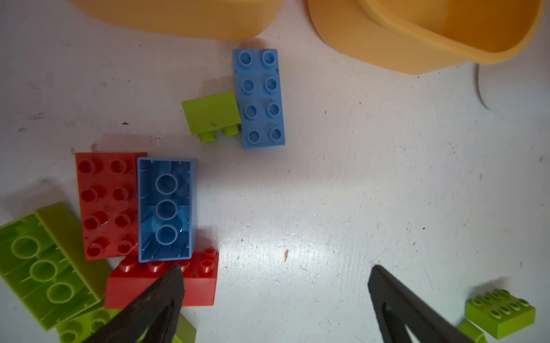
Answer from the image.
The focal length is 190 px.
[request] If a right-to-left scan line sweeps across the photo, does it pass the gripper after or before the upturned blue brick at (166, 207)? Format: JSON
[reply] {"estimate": "before"}
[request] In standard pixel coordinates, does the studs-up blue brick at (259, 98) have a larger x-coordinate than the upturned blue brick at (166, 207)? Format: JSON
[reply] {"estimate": "yes"}
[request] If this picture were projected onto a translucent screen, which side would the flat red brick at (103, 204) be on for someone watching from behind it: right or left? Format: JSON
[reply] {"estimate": "right"}
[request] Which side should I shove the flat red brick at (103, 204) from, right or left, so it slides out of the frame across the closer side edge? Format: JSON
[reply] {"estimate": "right"}
